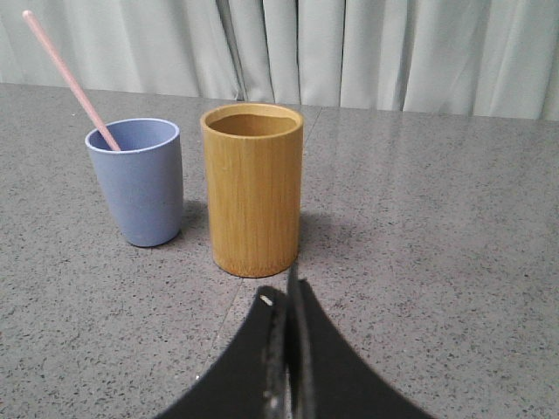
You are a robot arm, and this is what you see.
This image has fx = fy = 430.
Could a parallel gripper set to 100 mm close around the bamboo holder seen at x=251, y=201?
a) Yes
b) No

a

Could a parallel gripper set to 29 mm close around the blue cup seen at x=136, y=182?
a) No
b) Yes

a

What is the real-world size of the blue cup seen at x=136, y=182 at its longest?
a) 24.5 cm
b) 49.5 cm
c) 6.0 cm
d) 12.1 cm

d

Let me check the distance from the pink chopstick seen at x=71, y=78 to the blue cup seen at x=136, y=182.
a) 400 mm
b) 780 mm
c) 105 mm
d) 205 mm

c

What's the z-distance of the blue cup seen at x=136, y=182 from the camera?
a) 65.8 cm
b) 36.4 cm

b

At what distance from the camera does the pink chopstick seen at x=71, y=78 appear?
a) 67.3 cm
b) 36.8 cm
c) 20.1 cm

b

